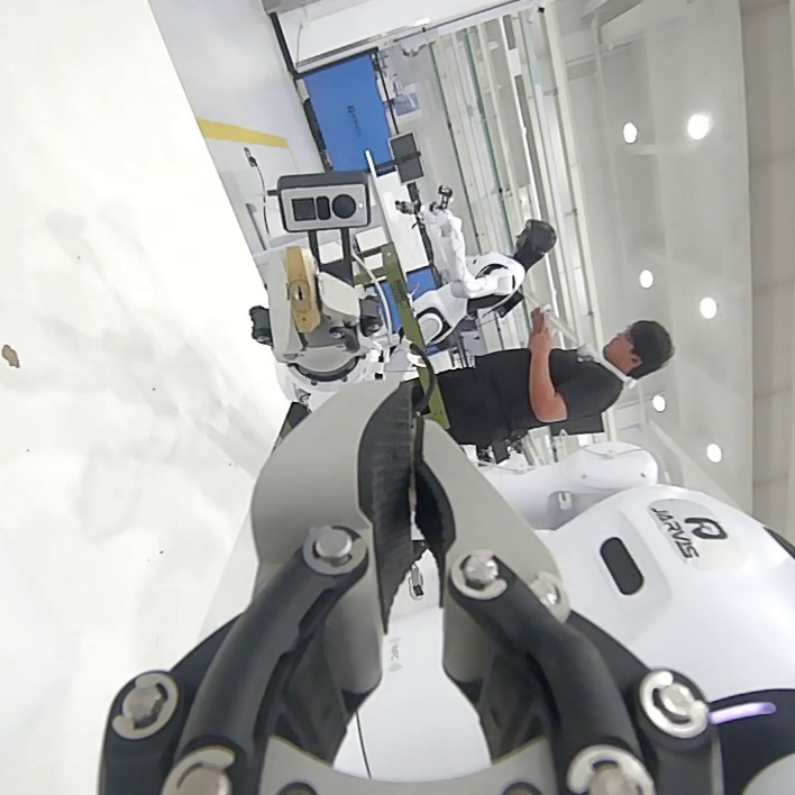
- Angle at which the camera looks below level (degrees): 6
